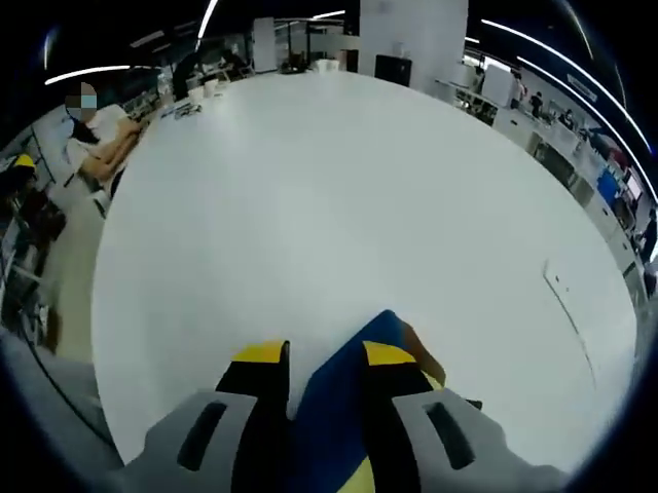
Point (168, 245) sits 0.220 meters from the camera.
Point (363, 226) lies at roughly 0.235 meters from the camera.
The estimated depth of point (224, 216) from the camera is 0.247 meters.
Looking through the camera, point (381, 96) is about 0.609 meters away.
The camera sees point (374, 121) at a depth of 0.433 meters.
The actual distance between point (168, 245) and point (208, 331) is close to 0.132 meters.
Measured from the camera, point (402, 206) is 0.255 meters away.
